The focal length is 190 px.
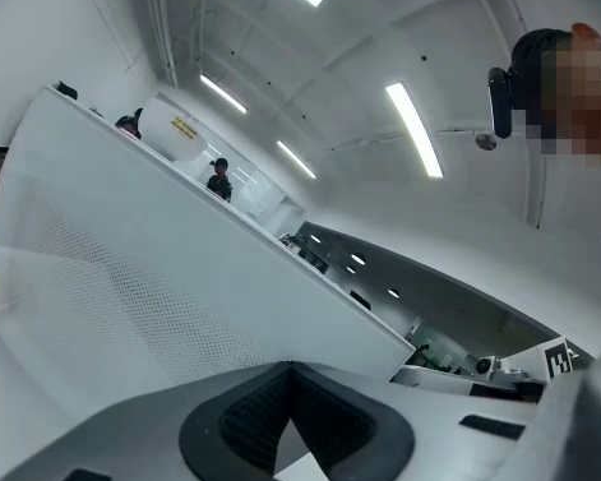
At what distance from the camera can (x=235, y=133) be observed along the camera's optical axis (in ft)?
15.556

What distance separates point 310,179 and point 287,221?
1.433 m

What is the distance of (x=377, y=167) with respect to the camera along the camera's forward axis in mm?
4234

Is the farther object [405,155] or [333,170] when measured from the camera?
[333,170]

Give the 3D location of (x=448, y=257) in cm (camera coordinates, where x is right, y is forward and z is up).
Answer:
(240.7, 273.3, -20.3)

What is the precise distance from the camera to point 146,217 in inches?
3.41

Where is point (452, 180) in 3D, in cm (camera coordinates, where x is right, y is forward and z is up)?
(263.3, 290.2, 111.3)

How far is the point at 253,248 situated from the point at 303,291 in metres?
0.035

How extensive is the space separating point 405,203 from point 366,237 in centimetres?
108.6

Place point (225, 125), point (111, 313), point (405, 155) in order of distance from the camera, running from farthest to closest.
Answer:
point (225, 125), point (405, 155), point (111, 313)

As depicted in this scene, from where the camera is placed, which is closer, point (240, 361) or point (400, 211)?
point (240, 361)

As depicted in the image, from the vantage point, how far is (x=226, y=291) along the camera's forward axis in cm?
9.4

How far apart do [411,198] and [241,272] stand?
437.2 cm

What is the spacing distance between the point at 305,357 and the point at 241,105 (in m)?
4.917

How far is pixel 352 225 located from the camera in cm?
464.4

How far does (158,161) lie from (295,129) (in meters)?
5.419

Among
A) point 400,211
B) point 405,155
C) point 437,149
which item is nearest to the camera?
point 437,149

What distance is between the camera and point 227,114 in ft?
14.975

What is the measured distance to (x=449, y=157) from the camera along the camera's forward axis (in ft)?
8.462

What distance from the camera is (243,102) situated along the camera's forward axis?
4.334 metres

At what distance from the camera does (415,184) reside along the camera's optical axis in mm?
3733

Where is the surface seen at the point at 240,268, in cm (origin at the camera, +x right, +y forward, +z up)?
(-3.1, 9.6, -1.4)
